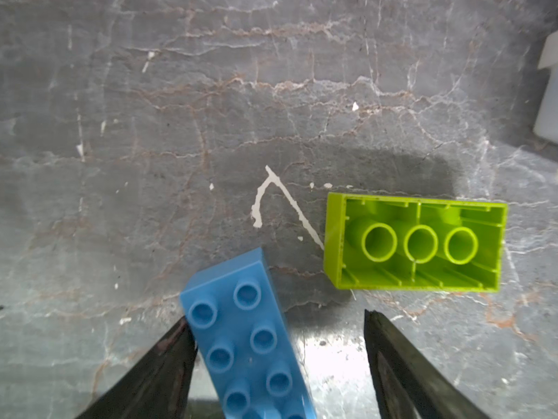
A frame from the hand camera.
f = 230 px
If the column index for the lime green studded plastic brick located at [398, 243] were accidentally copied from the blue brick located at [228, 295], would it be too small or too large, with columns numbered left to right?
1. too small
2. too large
1.
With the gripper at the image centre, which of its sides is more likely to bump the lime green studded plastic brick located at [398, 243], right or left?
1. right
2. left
1.
